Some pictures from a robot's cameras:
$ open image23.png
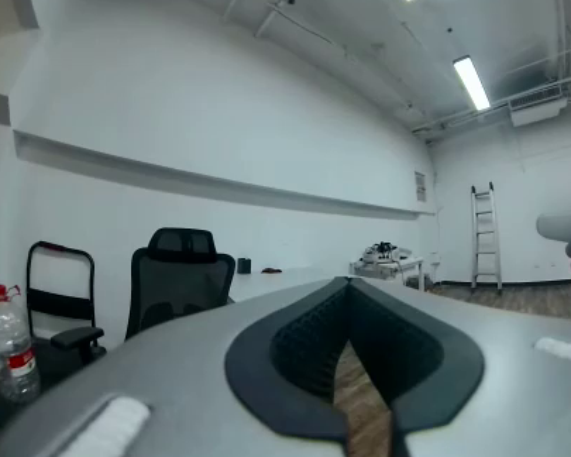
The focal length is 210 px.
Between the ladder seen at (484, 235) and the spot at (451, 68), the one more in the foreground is the spot at (451, 68).
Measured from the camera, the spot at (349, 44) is 3.79 meters away.
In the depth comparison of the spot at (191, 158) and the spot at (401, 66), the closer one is the spot at (191, 158).
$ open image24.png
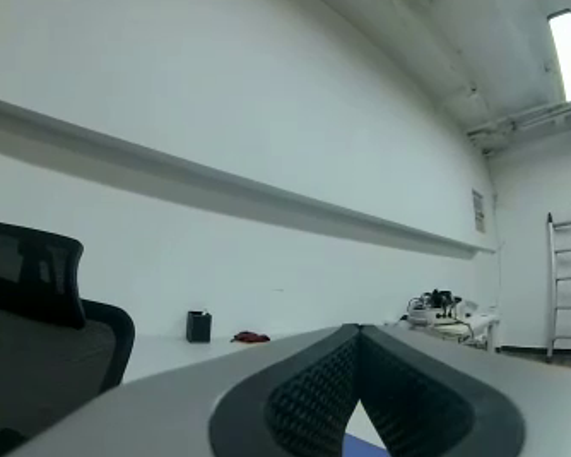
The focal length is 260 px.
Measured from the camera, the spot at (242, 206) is 2.94 meters away.
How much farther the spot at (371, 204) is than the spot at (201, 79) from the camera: 1.06 meters.
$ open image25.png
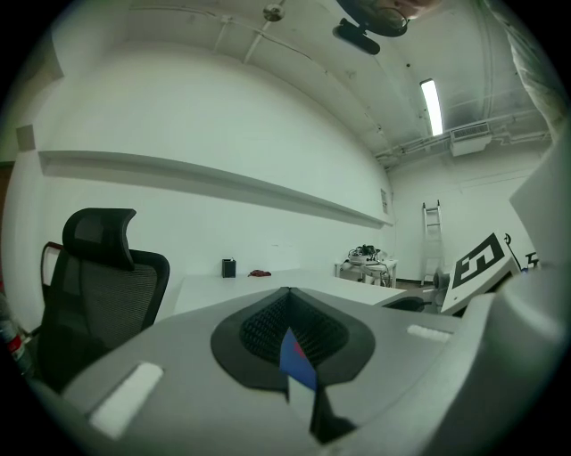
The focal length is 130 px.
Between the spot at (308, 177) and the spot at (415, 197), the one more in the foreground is the spot at (308, 177).
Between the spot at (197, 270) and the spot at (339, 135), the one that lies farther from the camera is the spot at (339, 135).
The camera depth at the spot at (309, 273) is 2.24 meters.
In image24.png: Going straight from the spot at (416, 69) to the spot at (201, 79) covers 4.39 meters.
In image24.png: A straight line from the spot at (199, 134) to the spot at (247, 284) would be 1.61 meters long.
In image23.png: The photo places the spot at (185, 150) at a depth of 3.40 meters.
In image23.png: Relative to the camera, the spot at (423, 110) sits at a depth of 5.61 meters.
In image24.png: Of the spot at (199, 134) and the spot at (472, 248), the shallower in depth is the spot at (199, 134).
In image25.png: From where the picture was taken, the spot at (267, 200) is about 2.51 meters away.
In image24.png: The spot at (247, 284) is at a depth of 2.87 meters.
